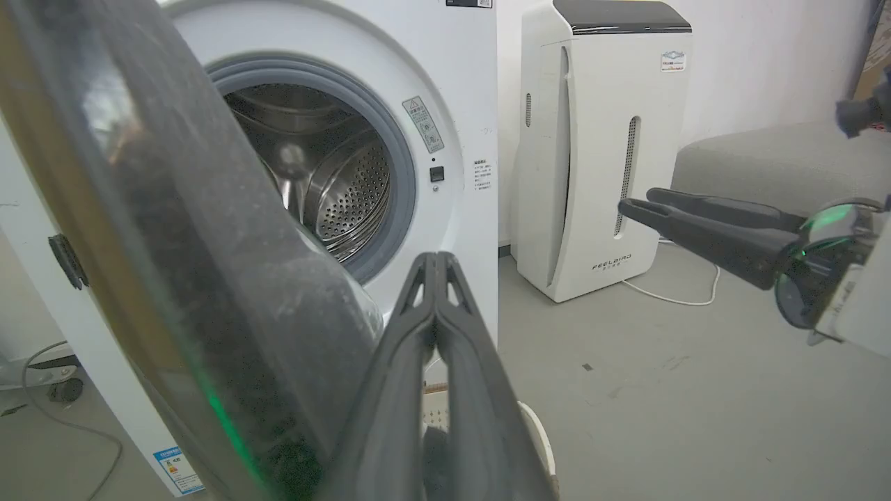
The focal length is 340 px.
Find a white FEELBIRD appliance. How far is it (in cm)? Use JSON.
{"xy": [598, 140], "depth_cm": 77.1}
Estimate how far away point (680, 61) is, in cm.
77.7
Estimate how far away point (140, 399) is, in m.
0.450
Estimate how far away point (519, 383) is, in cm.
73.8
